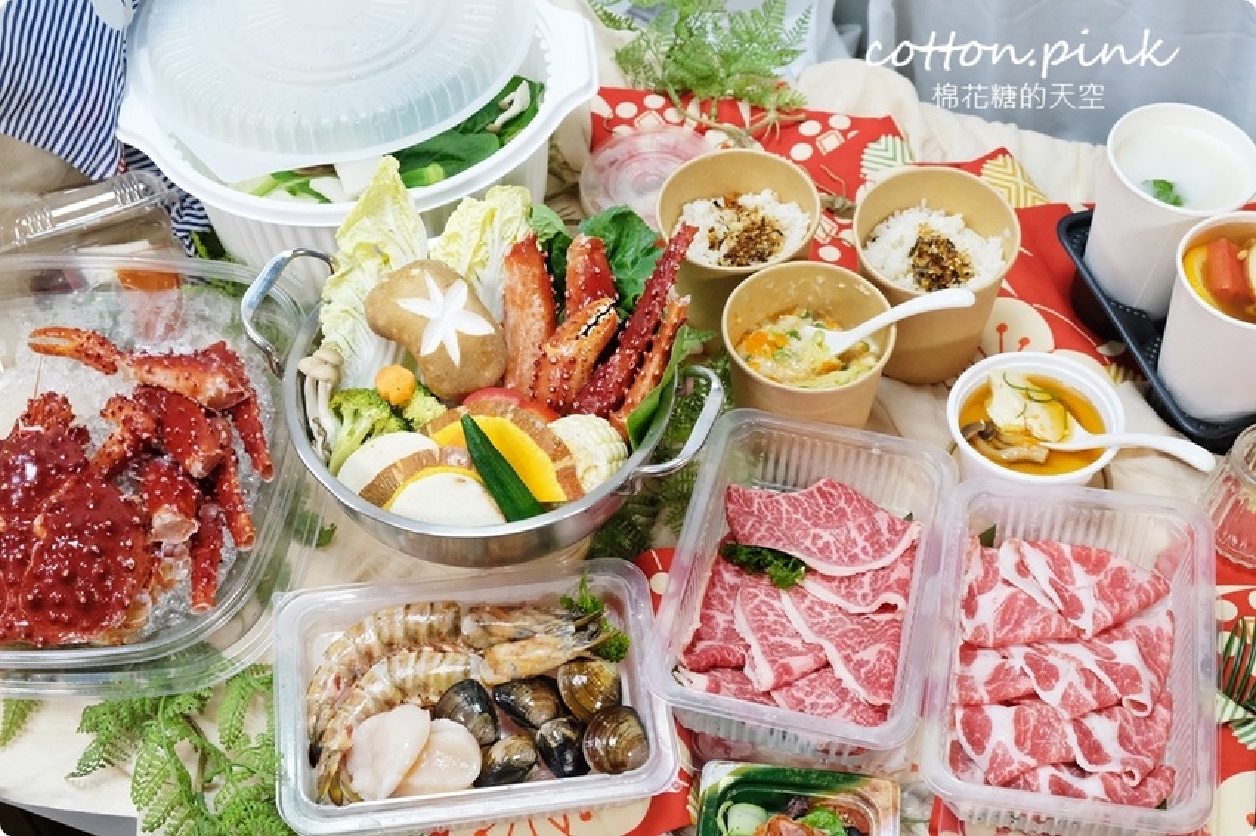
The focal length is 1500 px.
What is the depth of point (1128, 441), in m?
0.81
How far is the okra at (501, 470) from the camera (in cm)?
77.2
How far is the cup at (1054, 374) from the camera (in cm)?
84.6
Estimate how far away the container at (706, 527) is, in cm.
77.6
